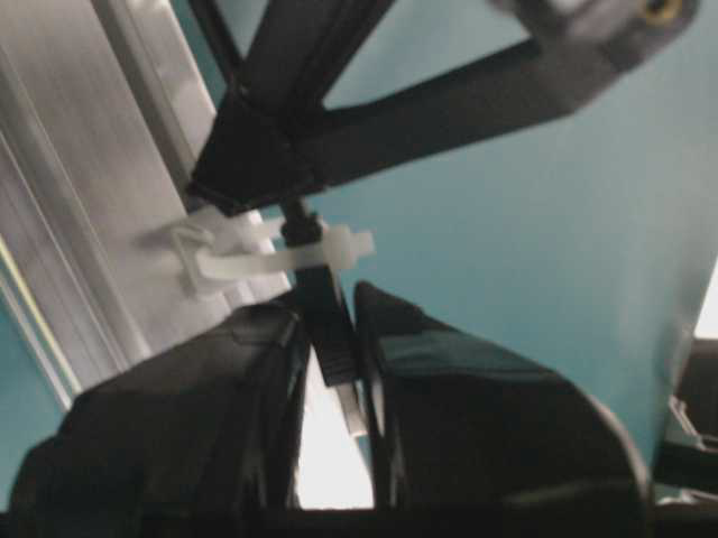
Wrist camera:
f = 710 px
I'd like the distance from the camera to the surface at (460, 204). I'd estimate 269 millimeters.
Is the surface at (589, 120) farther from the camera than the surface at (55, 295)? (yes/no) yes
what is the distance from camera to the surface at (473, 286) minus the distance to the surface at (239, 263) My estimate is 118 millimeters.
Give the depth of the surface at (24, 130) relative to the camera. About 149 millimeters from the camera.
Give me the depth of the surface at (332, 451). Roughly 196 millimeters.
